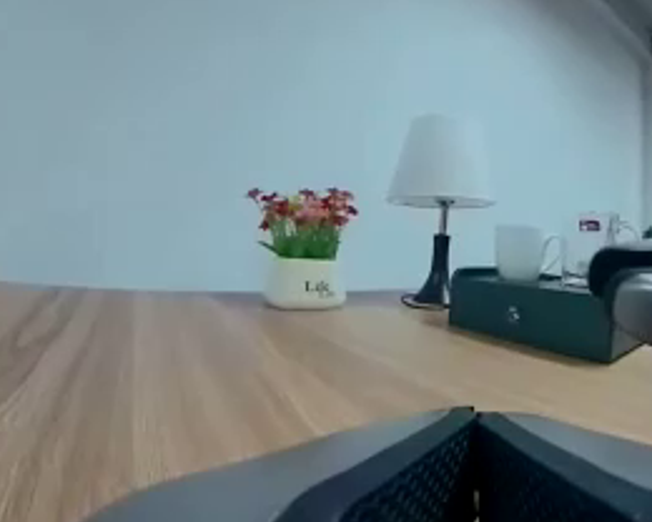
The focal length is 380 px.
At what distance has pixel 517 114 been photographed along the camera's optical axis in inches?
55.89

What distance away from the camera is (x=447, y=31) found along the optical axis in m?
1.214

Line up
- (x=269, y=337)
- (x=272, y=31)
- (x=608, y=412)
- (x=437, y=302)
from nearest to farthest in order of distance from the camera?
1. (x=608, y=412)
2. (x=269, y=337)
3. (x=437, y=302)
4. (x=272, y=31)

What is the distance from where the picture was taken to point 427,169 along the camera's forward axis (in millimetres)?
657

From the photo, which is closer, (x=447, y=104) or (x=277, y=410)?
(x=277, y=410)

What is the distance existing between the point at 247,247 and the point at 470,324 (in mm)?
679

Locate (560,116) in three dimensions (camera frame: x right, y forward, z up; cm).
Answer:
(114.5, 154.8, 72.4)

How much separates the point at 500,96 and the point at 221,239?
121.4cm

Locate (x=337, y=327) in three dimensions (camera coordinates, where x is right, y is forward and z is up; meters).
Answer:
(0.013, 0.513, -0.088)

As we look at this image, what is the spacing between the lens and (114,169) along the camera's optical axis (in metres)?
0.881

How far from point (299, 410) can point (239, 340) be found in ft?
0.644

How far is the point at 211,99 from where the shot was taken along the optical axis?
947 mm

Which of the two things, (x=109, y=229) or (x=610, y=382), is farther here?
(x=109, y=229)

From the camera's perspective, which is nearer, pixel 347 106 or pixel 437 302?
pixel 437 302

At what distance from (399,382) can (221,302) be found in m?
0.430

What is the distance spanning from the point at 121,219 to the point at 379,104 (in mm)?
796

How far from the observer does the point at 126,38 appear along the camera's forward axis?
0.837 meters

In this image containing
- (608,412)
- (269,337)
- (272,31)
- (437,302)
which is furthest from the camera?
(272,31)

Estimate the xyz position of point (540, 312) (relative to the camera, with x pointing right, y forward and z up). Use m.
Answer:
(0.231, 0.372, -0.064)

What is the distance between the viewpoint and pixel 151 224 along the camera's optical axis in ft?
3.045

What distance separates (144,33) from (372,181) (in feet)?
2.460

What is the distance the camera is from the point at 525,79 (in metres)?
1.412

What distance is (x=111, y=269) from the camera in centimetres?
89.4
